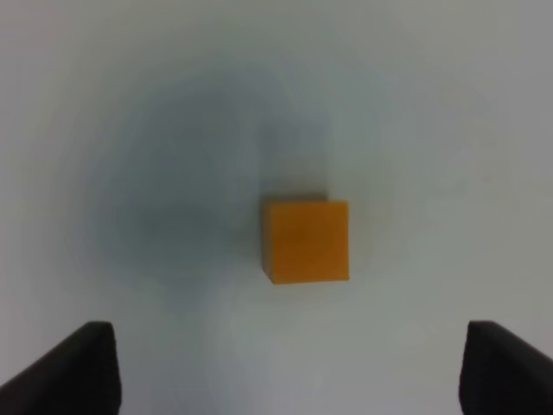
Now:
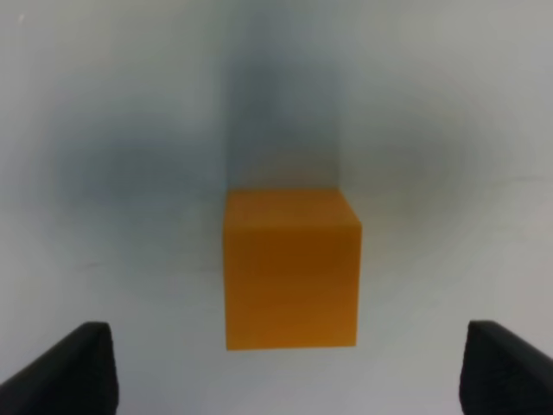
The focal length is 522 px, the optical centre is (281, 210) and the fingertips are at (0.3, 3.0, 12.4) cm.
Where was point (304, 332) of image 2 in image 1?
[315, 270]
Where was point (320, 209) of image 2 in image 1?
[320, 200]
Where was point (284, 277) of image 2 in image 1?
[302, 235]
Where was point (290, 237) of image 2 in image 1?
[305, 209]
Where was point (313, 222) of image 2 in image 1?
[318, 201]
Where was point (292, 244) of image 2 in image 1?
[307, 213]
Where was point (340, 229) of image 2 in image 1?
[335, 205]
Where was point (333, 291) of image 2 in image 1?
[331, 242]
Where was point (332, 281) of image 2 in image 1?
[331, 235]
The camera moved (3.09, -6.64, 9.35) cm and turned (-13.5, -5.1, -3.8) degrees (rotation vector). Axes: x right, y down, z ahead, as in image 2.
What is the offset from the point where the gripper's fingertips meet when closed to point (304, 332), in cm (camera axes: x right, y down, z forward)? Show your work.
Match in image 1: (315, 270)
Lens distortion: small
With the camera's turn undone = (315, 270) rotated by (13.5, 5.1, 3.8) degrees = (362, 150)
Parallax in y = 150 − 332 = -182 px
Pixels from centre = 150 − 210 = -60 px
Depth = (focal length × move down − pixels from centre × move ahead) / parallax = (522 × (-6.64) − (-60) × 9.35) / (-182) = (-3466.08 − (-561)) / (-182) = -2905.08 / (-182) = 16.0 cm
Right of the camera = (x − centre x) × depth / focal length = (304 − 281) × 16.0 / 522 = 0.7 cm
Down from the camera = (y − centre y) × depth / focal length = (332 − 210) × 16.0 / 522 = 3.7 cm
Offset = (right, down, depth) − fingertips = (0.7, 3.7, 16.0) − (0.3, 3.0, 12.4) = (0.4, 0.7, 3.6) cm
Between the fingers? no
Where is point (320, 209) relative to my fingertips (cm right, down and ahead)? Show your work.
Match in image 1: (320, 200)
Lens distortion: small
With the camera's turn undone = (320, 200) rotated by (13.5, 5.1, 3.8) degrees = (374, 78)
Parallax in y = 78 − 209 = -131 px
Pixels from centre = 78 − 210 = -132 px
Depth = (focal length × move down − pixels from centre × move ahead) / parallax = (522 × (-6.64) − (-132) × 9.35) / (-131) = (-3466.08 − (-1234.2)) / (-131) = -2231.88 / (-131) = 17.0 cm
Right of the camera = (x − centre x) × depth / focal length = (320 − 281) × 17.0 / 522 = 1.3 cm
Down from the camera = (y − centre y) × depth / focal length = (209 − 210) × 17.0 / 522 = 0.0 cm
Offset = (right, down, depth) − fingertips = (1.3, 0.0, 17.0) − (0.3, 3.0, 12.4) = (1.0, -3.0, 4.6) cm
Between the fingers? no
